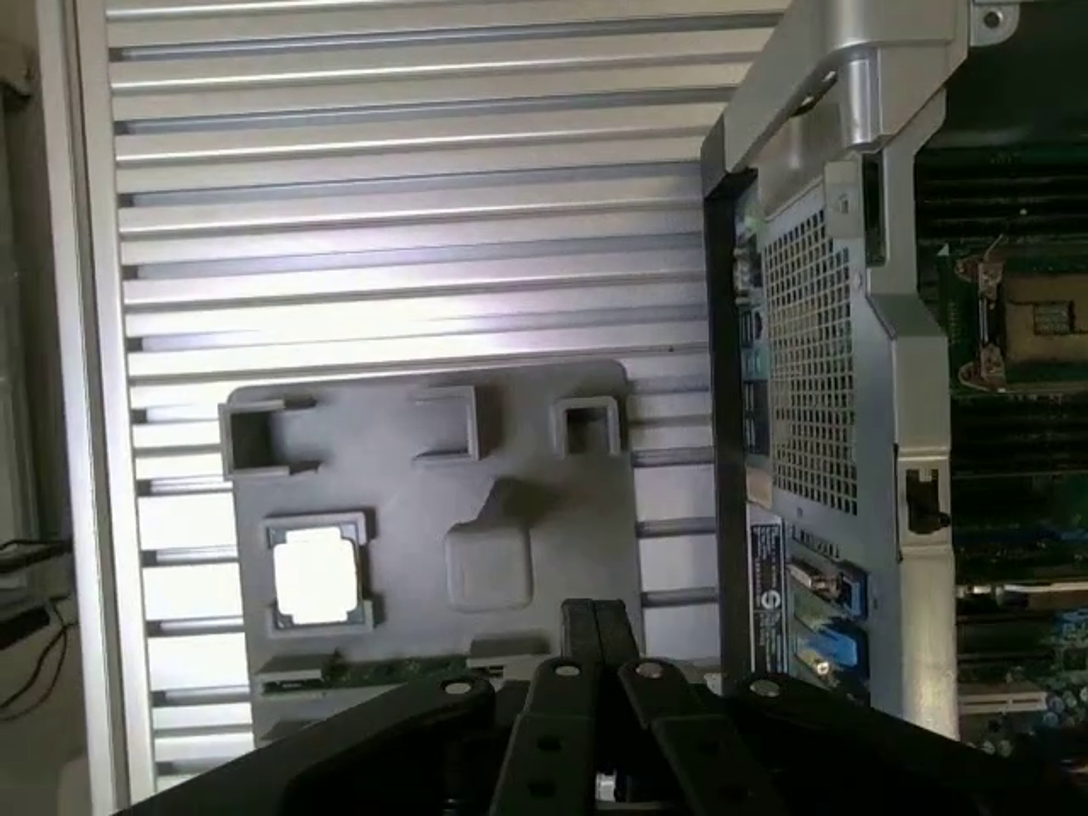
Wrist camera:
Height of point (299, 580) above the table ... 0.9 inches
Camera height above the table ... 14.5 inches
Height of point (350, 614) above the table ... 0.7 inches
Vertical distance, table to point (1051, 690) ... 0.9 inches
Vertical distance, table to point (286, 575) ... 0.9 inches
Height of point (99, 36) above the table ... 0.0 inches
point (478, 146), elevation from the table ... 0.0 inches
